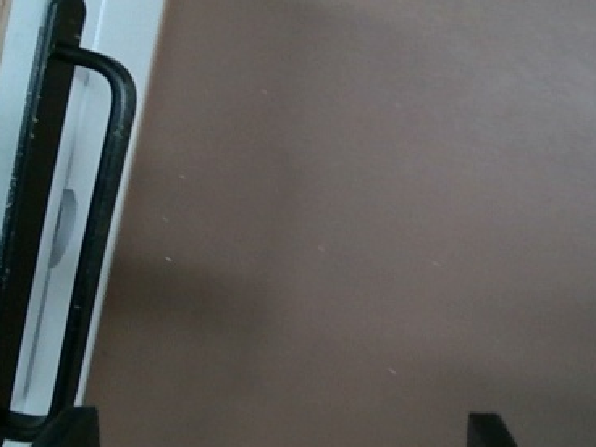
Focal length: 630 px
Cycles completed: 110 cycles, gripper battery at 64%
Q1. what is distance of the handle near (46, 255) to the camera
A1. Around 0.263 m.

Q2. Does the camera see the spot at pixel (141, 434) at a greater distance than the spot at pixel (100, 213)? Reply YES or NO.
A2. YES.

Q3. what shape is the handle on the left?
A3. long bar with rounded corners

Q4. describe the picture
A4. A close view of a mostly bare brown surface with small light specks, with a white edge and a dark handle along the left side.

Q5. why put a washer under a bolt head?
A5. It spreads the clamping load and protects the surface underneath.

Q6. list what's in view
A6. A black bar handle, a white panel it sits against, a plain brown surface, and dark gripper tips at the bottom edge.

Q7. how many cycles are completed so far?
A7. 110 cycles

